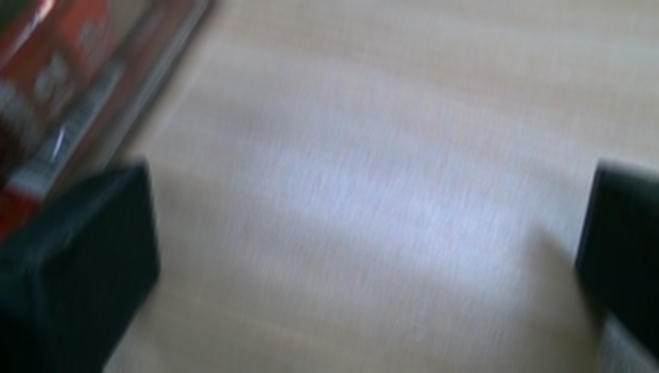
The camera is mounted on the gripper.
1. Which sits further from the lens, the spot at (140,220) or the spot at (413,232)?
The spot at (413,232)
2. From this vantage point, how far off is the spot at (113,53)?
10.5 centimeters
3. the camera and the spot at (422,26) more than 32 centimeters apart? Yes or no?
No
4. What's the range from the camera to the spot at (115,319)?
7.7 centimeters
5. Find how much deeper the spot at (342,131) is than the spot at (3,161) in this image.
3.4 centimeters
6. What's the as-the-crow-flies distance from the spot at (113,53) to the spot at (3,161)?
3.2 centimeters
